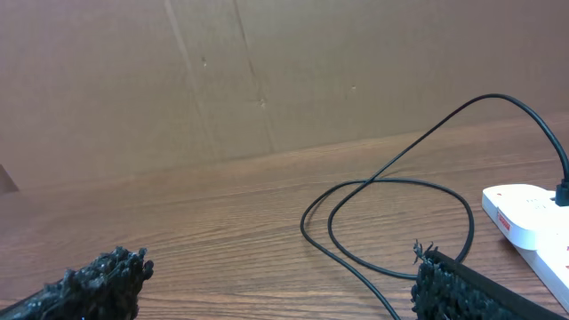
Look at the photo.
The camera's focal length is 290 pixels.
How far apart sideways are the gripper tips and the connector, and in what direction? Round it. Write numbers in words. right: twenty-four centimetres
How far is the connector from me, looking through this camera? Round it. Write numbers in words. twenty-five centimetres
